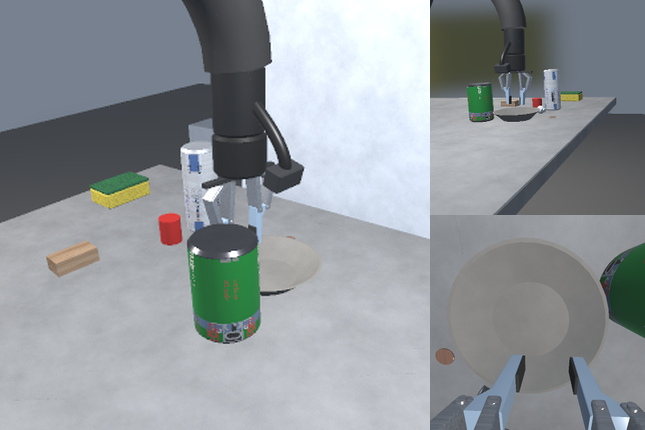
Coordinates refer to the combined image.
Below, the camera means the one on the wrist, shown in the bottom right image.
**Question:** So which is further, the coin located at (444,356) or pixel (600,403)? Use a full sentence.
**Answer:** For the coin located at (444,356) versus pixel (600,403), the deeper object is the coin located at (444,356).

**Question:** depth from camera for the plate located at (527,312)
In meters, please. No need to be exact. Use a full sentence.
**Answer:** The z-distance from the camera to the plate located at (527,312) is 0.14 meters.

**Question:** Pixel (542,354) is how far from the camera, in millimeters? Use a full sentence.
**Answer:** Pixel (542,354) sits 149 millimeters from the camera.

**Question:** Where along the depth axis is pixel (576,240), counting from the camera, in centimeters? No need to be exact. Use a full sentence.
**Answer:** In this image, the depth of pixel (576,240) is roughly 12 centimeters.

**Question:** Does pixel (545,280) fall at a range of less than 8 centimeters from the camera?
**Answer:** no

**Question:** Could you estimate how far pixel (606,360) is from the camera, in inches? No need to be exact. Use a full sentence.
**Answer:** Pixel (606,360) appears at a camera distance of 6 inches.

